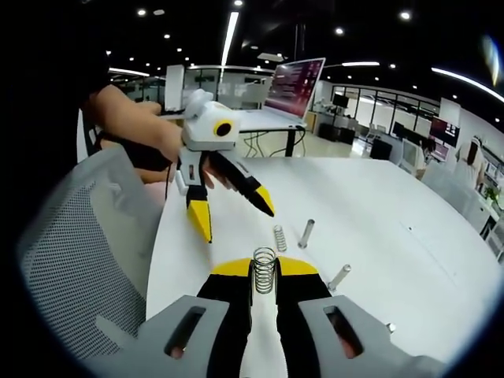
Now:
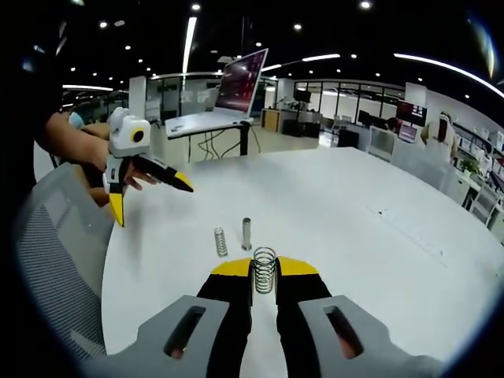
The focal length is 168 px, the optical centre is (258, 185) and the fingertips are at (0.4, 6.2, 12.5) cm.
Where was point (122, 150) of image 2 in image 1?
[200, 142]
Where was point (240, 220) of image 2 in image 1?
[305, 221]
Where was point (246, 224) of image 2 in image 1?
[310, 224]
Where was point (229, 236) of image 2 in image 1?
[288, 234]
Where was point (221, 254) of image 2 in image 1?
[280, 250]
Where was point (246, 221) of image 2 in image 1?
[311, 222]
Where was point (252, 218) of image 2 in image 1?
[315, 220]
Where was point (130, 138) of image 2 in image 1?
[212, 130]
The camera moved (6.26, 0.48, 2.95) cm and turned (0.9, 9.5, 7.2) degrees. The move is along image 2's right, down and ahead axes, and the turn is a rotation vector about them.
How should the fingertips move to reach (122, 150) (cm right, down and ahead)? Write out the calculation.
Match in image 1: (200, 142)
Lens distortion: too large to triangulate
Depth by eye ≈ 20.2 cm
Right of the camera ≈ -22.3 cm
Down from the camera ≈ -5.9 cm
From the fingertips = (right, down, depth) - fingertips = (-22.3, -5.9, 20.2) - (0.4, 6.2, 12.5) = (-22.7, -12.1, 7.7) cm
Between the fingers? no
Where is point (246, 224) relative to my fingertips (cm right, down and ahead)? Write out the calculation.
Match in image 1: (310, 224)
Lens distortion: too large to triangulate
Depth by eye ≈ 22.3 cm
Right of the camera = (x - centre x) · depth / focal length = (246 - 258) · 22.3 / 168 = -1.6 cm
Down from the camera = (y - centre y) · depth / focal length = (224 - 185) · 22.3 / 168 = 5.2 cm
From the fingertips = (right, down, depth) - fingertips = (-1.6, 5.2, 22.3) - (0.4, 6.2, 12.5) = (-2.0, -1.0, 9.8) cm
Between the fingers? no
